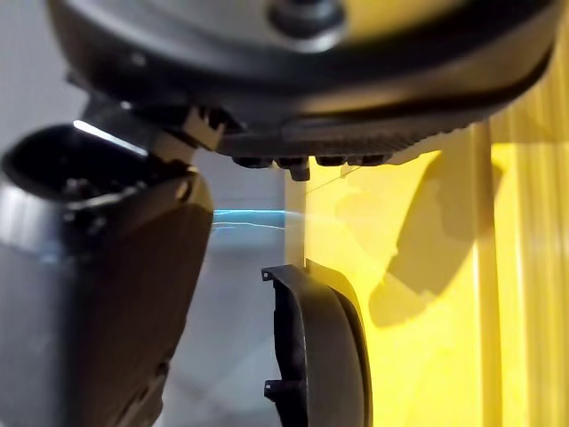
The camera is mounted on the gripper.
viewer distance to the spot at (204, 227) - 3 in.
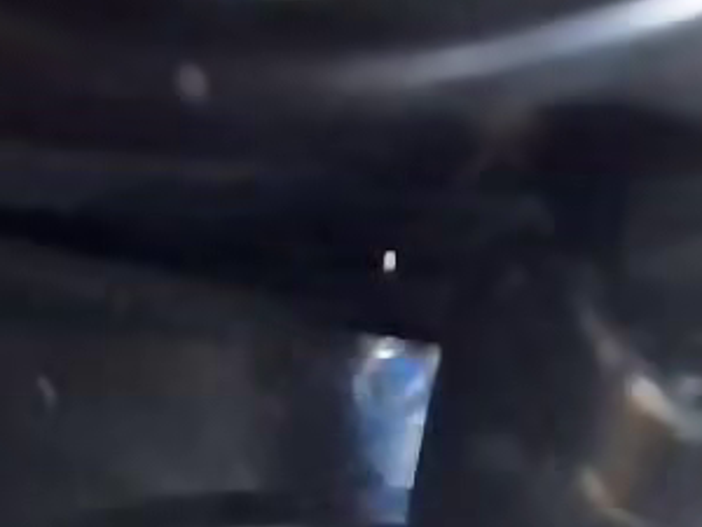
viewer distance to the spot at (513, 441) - 2 in.
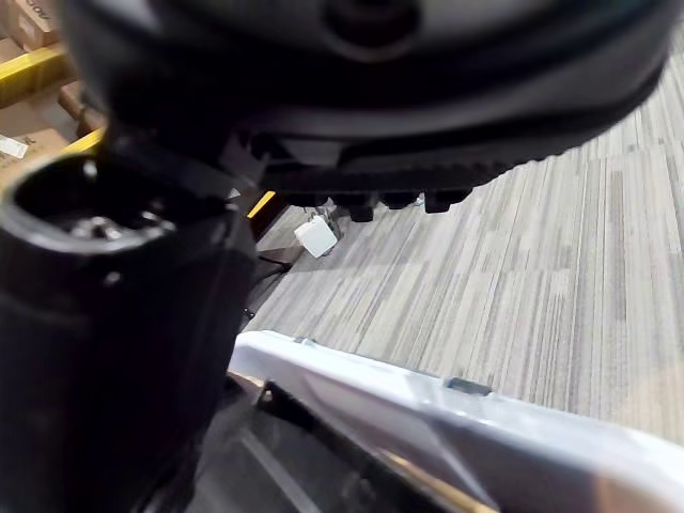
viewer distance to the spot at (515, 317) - 32 in.
